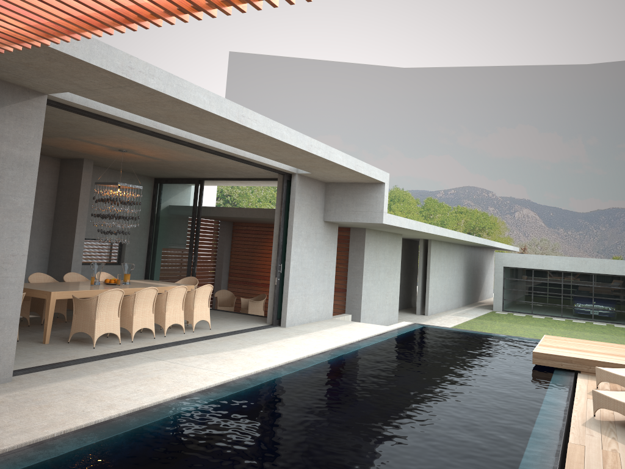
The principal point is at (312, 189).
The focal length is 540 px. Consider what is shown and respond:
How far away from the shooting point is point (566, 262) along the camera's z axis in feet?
80.3

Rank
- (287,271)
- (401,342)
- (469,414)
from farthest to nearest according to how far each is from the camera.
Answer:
(287,271)
(401,342)
(469,414)

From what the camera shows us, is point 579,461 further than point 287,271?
No

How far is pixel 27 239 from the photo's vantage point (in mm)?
6121

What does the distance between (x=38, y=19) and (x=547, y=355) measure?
8.68 m

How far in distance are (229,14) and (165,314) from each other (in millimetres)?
7031

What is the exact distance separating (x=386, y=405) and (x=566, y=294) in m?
21.3

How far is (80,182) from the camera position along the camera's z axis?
1159cm

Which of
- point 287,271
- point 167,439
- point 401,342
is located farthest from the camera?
point 287,271

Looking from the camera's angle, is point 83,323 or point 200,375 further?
point 83,323

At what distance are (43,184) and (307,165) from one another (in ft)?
19.2

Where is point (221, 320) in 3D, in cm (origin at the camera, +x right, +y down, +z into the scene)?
(-195, 280, 1153)

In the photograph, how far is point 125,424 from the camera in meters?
4.92

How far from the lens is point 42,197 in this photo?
11.6 metres

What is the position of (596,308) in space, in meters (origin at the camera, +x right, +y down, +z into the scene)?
(12.52, 5.27, 23.82)

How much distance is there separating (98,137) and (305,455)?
253 inches

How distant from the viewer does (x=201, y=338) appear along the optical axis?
30.4 feet

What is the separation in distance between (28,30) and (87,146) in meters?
6.53

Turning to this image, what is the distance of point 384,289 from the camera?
16664 mm

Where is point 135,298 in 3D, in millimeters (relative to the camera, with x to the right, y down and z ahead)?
(-2824, 1747, 8592)

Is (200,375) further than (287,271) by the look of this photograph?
No

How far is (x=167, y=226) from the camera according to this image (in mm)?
14154

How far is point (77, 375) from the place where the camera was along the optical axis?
6.44 meters
